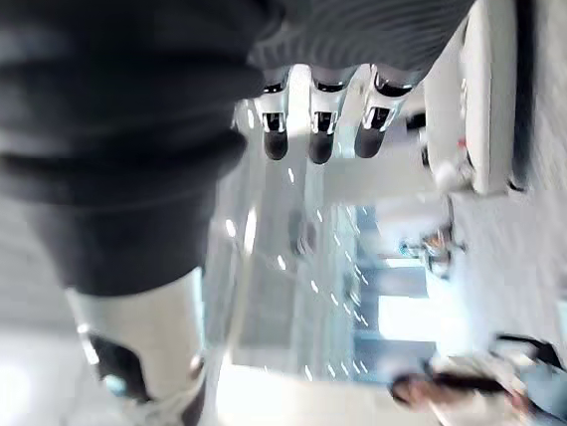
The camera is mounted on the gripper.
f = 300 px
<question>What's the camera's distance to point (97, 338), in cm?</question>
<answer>7.1</answer>
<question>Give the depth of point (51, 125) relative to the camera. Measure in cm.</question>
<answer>4.6</answer>
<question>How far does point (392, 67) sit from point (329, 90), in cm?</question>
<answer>4.2</answer>
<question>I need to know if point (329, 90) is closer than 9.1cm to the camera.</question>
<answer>no</answer>
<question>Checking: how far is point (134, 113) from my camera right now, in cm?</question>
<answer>4.8</answer>
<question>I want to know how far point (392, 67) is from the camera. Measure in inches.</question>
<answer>4.0</answer>
